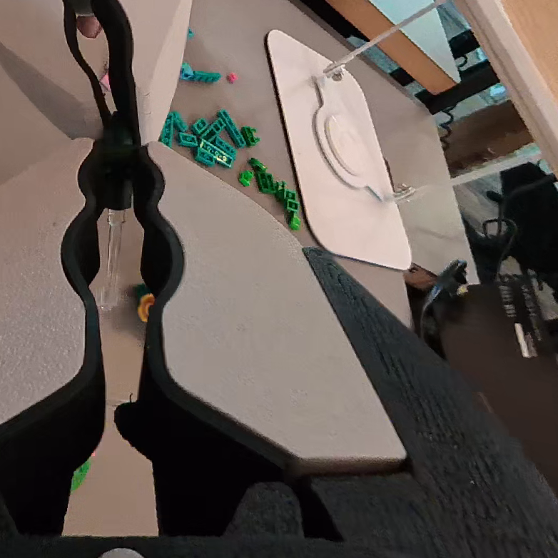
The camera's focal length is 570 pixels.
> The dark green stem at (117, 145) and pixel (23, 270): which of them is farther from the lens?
The dark green stem at (117, 145) is the farther one.
